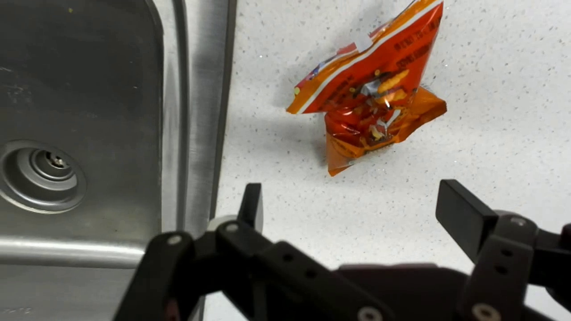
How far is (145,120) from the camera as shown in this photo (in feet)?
1.304

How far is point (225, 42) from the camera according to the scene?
23.5 cm

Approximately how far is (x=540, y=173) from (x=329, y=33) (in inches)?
10.95

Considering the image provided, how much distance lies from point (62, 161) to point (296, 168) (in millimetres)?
337

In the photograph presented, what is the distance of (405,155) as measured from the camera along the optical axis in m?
0.315

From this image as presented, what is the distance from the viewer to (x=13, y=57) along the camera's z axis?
34.4 cm

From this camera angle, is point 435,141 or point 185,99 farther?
point 435,141

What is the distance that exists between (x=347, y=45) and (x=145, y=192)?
0.346m

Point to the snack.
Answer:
(372,100)

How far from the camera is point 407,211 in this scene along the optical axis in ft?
1.169

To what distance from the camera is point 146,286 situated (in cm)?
8.6

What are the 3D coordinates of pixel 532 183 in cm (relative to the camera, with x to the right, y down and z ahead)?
(26.2, 2.8, 35.0)

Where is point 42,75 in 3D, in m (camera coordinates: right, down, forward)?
(-0.270, -0.089, 0.357)

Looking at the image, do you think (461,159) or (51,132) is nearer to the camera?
(461,159)

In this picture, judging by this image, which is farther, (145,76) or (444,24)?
(145,76)

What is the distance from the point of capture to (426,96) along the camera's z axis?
8.93 inches

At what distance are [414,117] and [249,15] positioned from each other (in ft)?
0.454

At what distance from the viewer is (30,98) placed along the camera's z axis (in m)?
0.370
